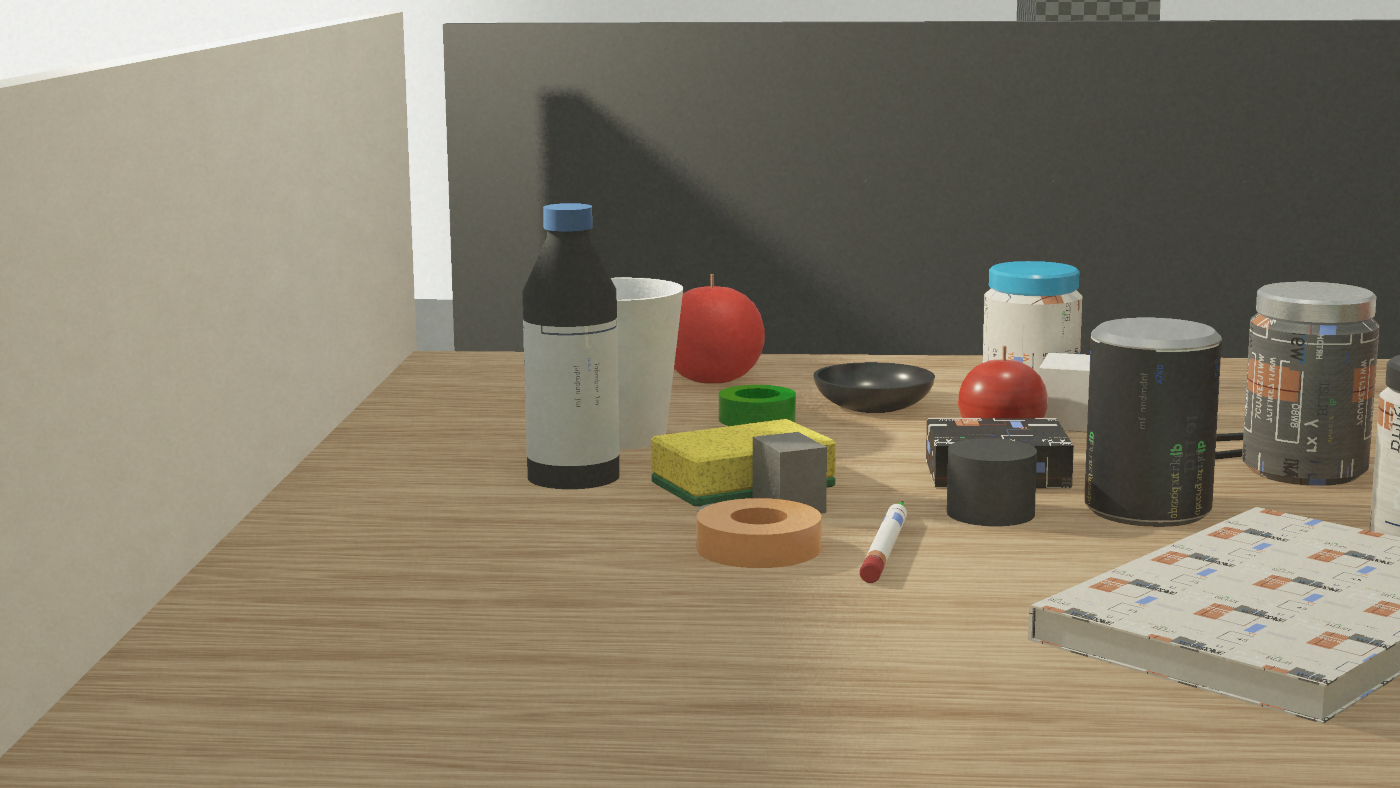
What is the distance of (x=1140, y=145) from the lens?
180.0cm

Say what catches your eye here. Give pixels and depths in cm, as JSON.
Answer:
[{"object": "bottle", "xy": [570, 358], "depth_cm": 119.4}, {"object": "sponge", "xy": [719, 460], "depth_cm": 117.4}]

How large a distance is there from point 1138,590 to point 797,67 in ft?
3.073

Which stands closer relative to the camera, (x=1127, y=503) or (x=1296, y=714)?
(x=1296, y=714)

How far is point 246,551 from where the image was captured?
3.597 ft

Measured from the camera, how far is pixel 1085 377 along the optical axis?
4.373ft

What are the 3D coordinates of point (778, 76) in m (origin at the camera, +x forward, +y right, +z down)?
(1.808, 0.072, -0.293)

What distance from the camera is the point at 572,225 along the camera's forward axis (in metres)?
1.190

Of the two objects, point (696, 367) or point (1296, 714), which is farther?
point (696, 367)

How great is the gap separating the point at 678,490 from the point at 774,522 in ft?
0.339

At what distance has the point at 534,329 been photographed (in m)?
1.199

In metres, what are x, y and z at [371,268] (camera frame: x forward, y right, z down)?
(1.469, -0.246, -0.094)

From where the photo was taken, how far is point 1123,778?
79.7cm

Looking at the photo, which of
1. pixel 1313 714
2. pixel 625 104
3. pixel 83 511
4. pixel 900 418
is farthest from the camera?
pixel 625 104

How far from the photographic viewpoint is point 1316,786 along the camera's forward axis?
2.586 ft

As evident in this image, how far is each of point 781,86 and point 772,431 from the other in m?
0.657

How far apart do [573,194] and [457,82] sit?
15.0 cm

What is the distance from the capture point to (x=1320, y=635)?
90.4cm
